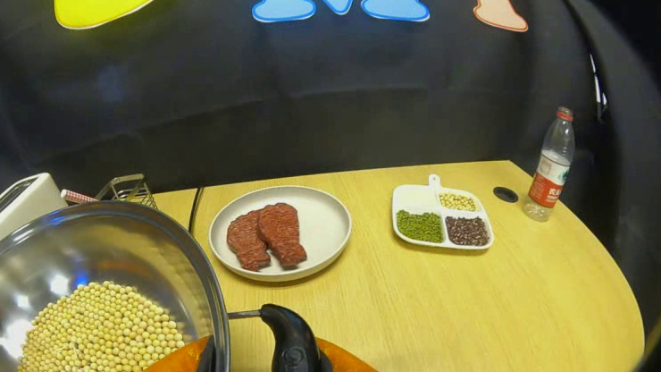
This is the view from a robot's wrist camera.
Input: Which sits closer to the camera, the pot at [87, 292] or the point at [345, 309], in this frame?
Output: The pot at [87, 292] is the nearer one.
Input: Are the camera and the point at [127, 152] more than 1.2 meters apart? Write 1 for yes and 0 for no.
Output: 0
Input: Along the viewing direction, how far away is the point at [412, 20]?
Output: Around 0.49 meters.
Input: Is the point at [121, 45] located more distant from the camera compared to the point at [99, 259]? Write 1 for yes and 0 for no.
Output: 1
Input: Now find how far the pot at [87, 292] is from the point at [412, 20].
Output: roughly 0.71 meters
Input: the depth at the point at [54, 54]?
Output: Depth: 0.33 meters.
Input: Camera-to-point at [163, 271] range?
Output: It's about 0.18 meters away.
